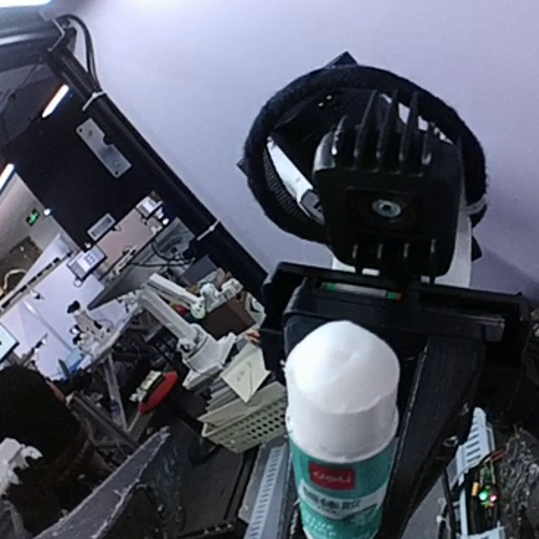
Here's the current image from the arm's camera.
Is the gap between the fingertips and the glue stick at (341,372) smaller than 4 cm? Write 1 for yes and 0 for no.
1
